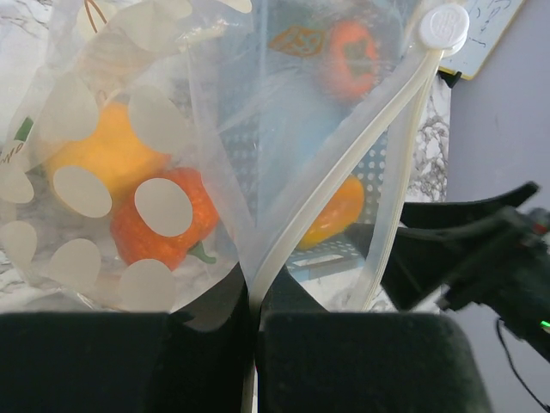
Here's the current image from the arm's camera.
Query: Need the closer of the surface at (528, 91) and the surface at (143, 67) to the camera.
Result: the surface at (143, 67)
Query: Depth reading at the surface at (124, 163)?
Result: around 0.212 m
Query: Give the 3D distance separating the surface at (70, 192) and the surface at (528, 91).
Result: around 0.759 m
Query: Can you tell me whether the surface at (84, 145) or the surface at (464, 291) is closer to the camera?
Result: the surface at (84, 145)
Query: what is distance between the surface at (124, 163) and the surface at (143, 67)
Result: around 0.077 m
